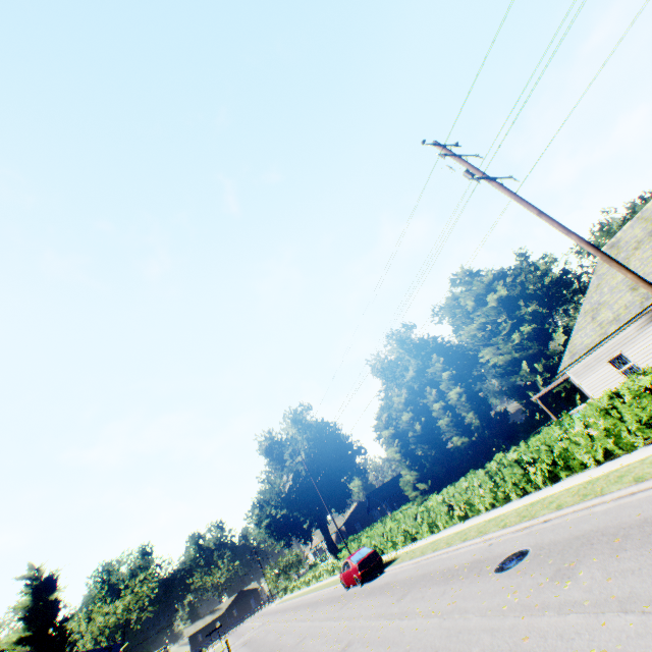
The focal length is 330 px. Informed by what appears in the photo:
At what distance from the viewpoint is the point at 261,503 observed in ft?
174

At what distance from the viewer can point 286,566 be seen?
75.6 meters

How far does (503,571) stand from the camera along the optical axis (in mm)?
8508

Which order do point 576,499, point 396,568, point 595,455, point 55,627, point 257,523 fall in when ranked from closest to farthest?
point 576,499 → point 595,455 → point 396,568 → point 55,627 → point 257,523

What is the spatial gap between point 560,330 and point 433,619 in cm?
4299

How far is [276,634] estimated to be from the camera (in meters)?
24.3

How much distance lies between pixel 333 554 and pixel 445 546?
147 feet

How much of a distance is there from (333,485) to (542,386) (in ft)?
110

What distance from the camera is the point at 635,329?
16.9m

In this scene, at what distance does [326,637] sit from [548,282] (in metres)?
47.6

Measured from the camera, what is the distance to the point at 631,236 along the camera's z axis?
19.2 metres

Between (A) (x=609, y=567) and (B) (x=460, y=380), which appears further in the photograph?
(B) (x=460, y=380)

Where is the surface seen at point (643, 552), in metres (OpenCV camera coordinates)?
(5.37, 3.83, 5.51)

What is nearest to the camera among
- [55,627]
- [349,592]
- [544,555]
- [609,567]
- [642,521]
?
[609,567]

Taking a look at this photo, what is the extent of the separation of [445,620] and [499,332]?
1862 inches

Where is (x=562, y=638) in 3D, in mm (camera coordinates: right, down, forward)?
(3528, 4651, 4855)

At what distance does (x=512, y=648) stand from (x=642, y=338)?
18.0 metres

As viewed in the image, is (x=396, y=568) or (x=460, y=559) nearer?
(x=460, y=559)

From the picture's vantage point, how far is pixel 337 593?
23.9m

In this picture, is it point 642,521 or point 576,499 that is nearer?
point 642,521

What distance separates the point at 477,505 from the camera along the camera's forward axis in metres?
16.4

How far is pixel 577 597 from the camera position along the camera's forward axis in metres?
5.54

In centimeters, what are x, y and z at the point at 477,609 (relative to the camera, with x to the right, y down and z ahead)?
(346, 648, 745)
